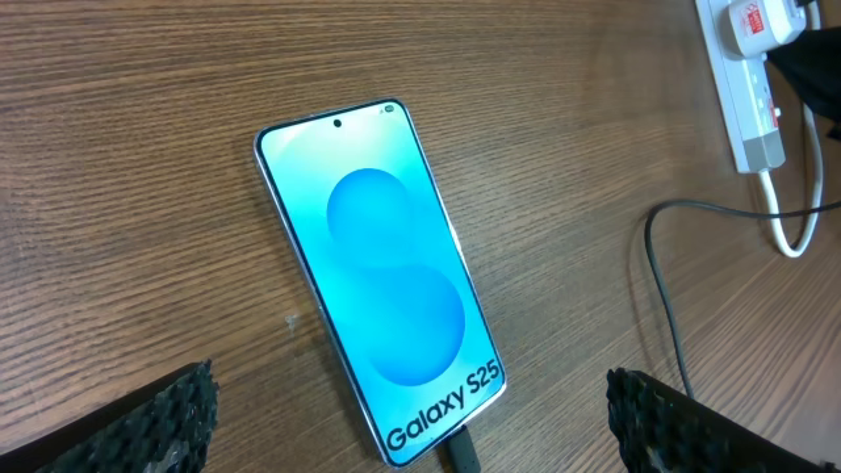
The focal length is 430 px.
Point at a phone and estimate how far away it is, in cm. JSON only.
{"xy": [343, 164], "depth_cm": 17.2}
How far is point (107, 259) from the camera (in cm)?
13.5
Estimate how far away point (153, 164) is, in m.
0.14
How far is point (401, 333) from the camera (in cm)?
17.8
